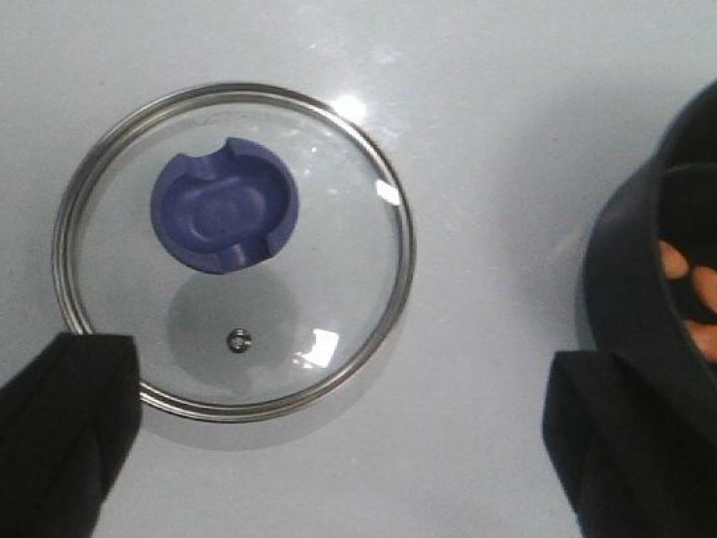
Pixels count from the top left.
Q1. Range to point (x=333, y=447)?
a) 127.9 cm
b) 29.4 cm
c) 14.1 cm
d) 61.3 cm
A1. b)

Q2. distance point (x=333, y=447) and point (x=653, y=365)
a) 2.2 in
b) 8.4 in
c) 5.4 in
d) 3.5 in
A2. c)

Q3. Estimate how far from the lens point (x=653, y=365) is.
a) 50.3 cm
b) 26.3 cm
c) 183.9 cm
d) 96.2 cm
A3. b)

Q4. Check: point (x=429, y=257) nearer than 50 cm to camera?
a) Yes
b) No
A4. a)

